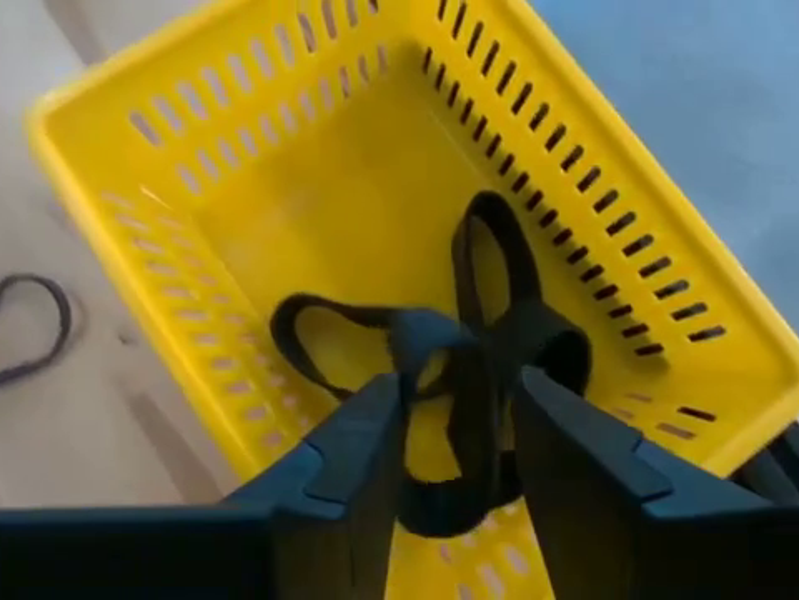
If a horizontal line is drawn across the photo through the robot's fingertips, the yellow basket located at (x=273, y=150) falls above it.
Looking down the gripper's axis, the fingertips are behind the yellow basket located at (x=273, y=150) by 8.2 centimetres.
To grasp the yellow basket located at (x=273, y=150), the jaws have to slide left.
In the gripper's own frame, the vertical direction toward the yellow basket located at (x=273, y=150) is up.
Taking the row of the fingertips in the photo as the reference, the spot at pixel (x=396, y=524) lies below it.
